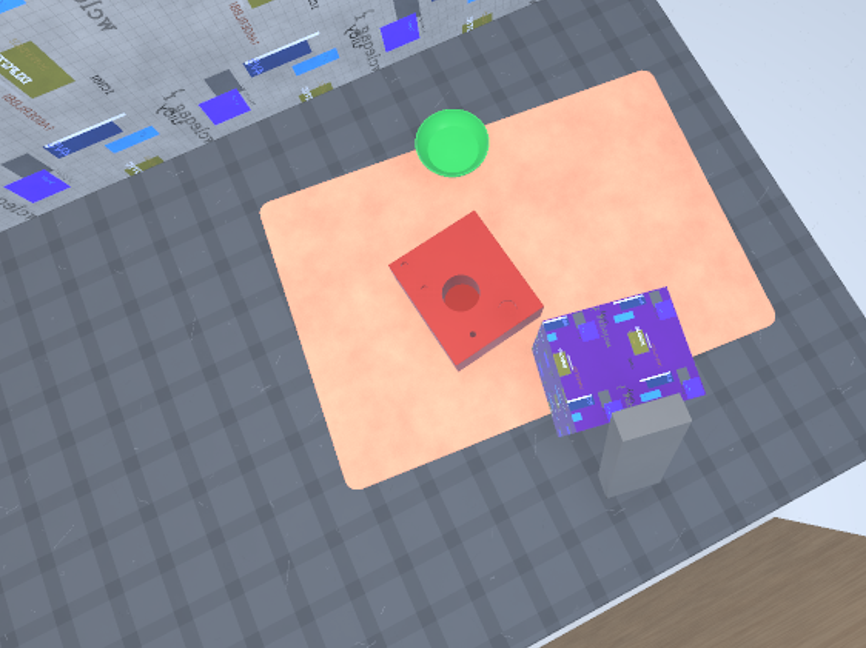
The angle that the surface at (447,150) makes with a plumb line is 90 degrees.
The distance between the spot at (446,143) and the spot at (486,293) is 20 centimeters.
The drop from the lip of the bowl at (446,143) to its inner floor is 2 centimeters.
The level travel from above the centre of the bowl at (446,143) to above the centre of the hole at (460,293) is 18 centimeters.
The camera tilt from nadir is 12 degrees.
